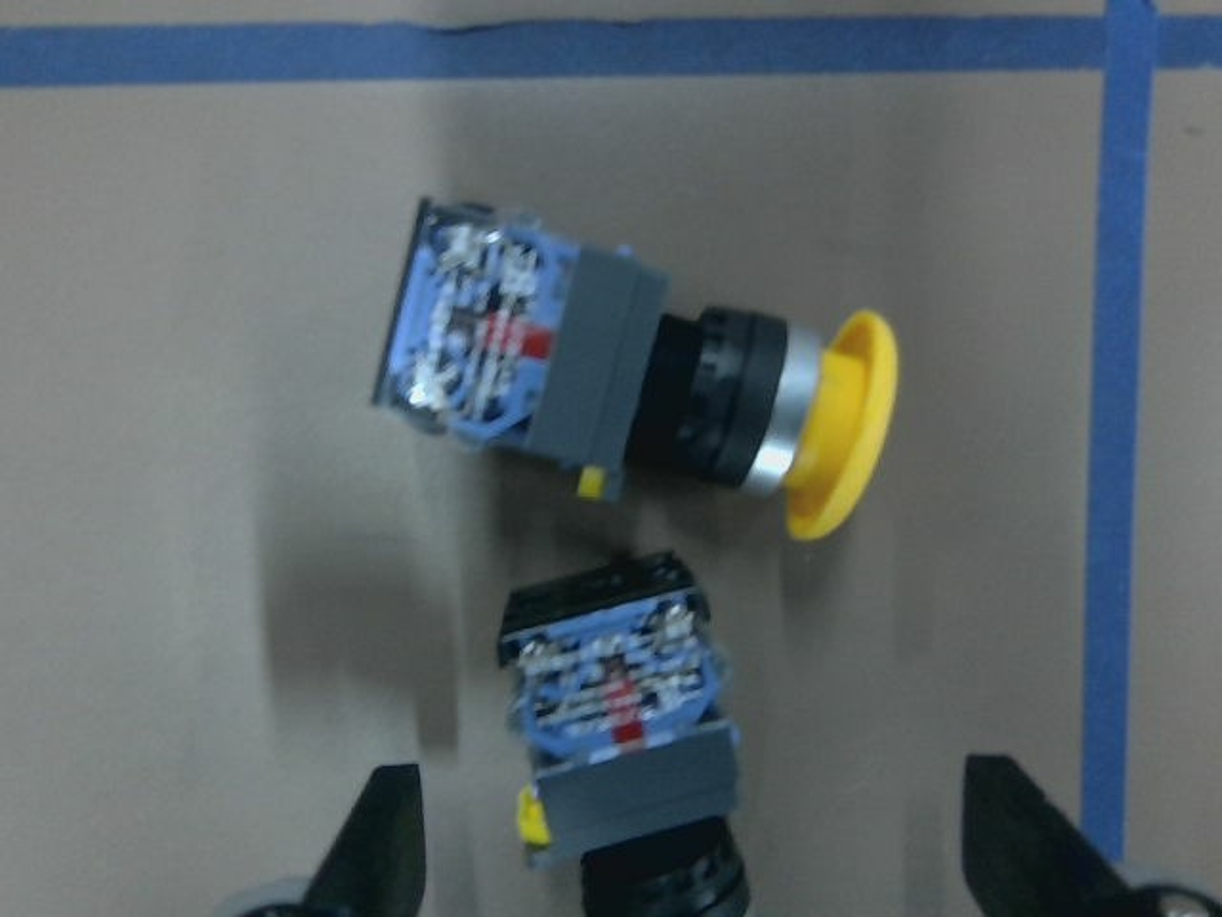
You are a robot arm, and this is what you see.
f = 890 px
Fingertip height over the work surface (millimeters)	16
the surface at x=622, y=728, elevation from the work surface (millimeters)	28
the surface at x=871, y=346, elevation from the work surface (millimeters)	28
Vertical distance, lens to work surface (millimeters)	167
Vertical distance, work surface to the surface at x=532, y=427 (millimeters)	31
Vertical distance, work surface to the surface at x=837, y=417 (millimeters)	31
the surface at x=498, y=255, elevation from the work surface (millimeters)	30
